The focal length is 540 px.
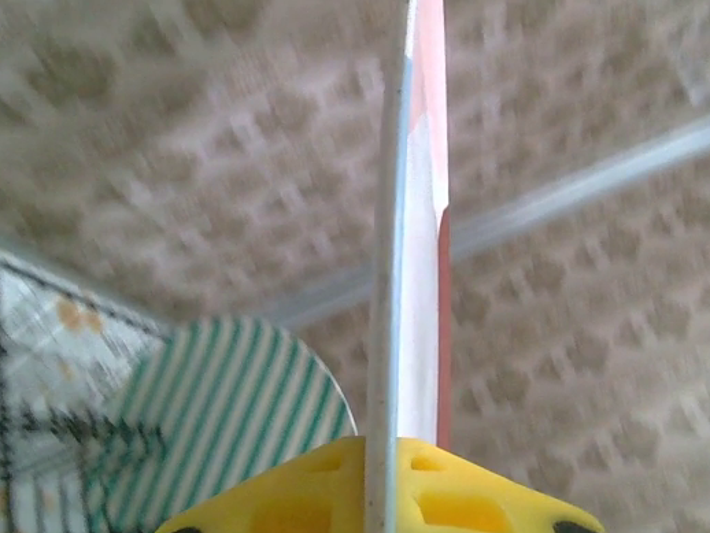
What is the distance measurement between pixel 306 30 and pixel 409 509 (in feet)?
1.522

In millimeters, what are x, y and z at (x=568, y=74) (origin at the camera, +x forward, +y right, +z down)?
(643, 260, -234)

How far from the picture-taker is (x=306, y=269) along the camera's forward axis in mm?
859

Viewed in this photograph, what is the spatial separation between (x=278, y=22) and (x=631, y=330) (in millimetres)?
691

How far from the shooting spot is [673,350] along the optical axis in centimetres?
79.7

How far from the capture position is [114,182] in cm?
54.0

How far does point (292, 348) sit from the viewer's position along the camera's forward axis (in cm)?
44.8

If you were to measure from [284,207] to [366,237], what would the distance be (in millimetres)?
191

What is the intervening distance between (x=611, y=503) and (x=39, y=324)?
759 millimetres

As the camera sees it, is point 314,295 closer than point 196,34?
No

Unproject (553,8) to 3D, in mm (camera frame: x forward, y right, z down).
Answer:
(537, 202, -263)

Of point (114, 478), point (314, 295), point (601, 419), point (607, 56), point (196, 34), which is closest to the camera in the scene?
point (196, 34)

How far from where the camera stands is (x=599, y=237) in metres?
0.881

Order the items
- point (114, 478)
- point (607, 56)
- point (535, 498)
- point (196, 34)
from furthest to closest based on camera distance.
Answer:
point (607, 56), point (114, 478), point (196, 34), point (535, 498)

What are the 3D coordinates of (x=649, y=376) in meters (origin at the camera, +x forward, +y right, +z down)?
(0.790, 0.445, 0.166)

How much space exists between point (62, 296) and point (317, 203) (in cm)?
31.5

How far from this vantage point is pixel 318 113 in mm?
559

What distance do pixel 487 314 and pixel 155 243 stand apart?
1.712 ft

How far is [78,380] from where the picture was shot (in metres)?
0.535

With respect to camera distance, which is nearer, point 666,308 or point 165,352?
point 165,352

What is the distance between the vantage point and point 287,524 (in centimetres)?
7.2

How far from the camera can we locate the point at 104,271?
66.7 cm
